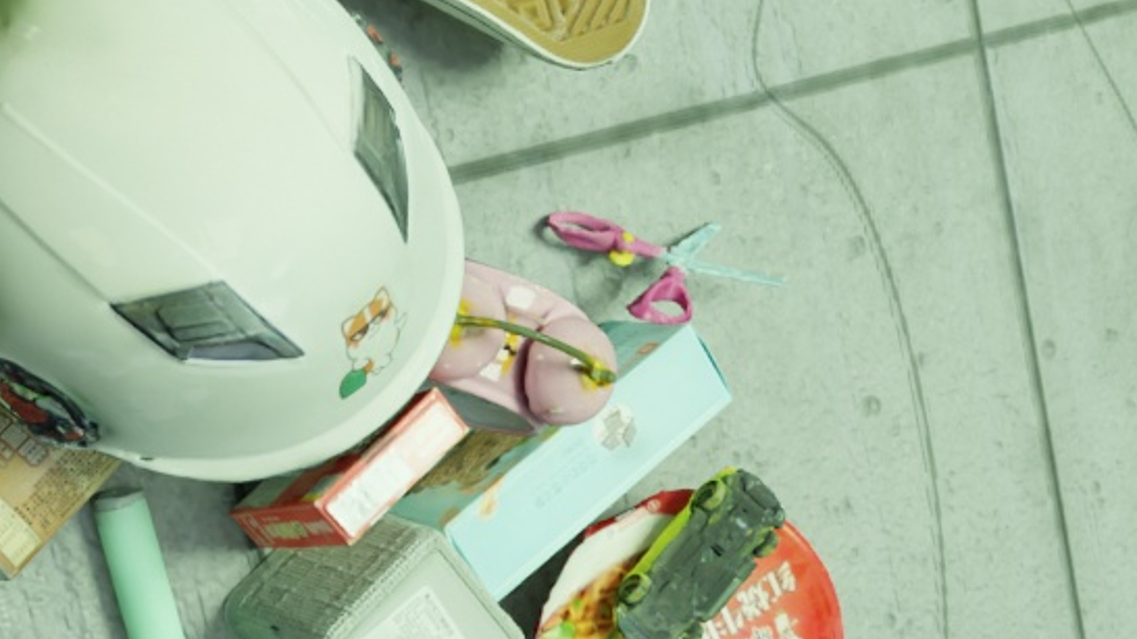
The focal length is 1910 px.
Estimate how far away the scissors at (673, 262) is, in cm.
98.1
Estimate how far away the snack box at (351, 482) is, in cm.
87.4
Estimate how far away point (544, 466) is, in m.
0.936
